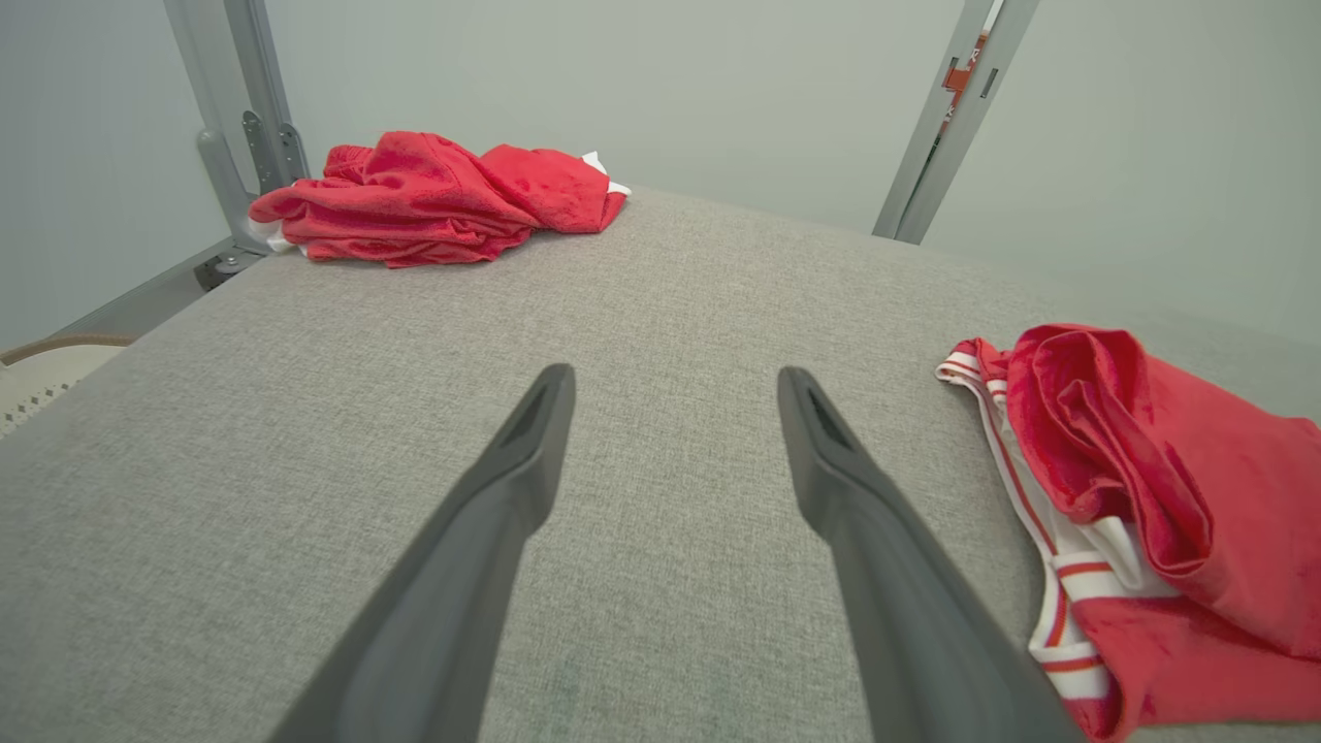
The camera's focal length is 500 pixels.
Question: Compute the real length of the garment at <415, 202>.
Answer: ~24.2 cm

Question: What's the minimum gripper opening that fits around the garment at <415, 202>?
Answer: ~7.6 cm

